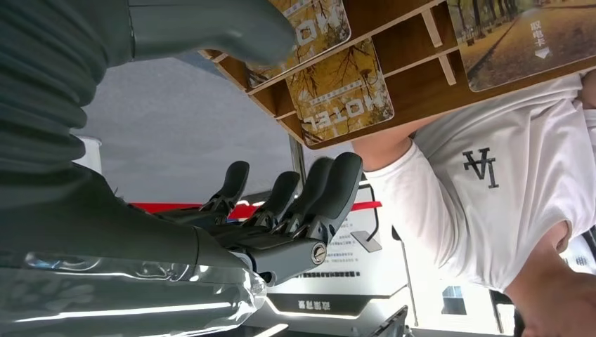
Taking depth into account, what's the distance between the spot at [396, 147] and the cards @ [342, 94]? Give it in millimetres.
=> They're about 307 millimetres apart.
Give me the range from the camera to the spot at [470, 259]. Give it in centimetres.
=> Estimated at 47 centimetres.
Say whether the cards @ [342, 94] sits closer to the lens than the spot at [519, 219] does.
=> Yes.
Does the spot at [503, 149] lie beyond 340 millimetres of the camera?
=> Yes.
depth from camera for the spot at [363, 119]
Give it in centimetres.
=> It's about 14 centimetres away.
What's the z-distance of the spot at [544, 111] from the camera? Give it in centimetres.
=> Around 48 centimetres.
